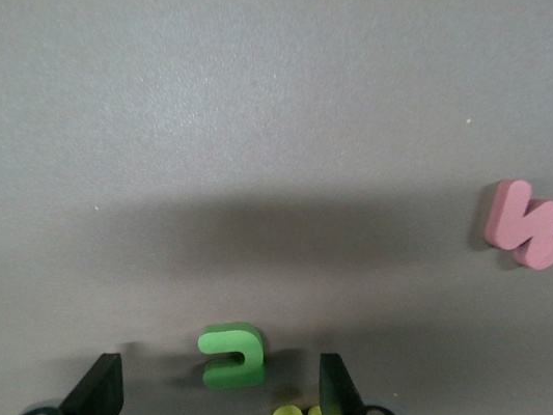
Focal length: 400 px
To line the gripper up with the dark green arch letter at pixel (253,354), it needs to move 0.5 inches right.
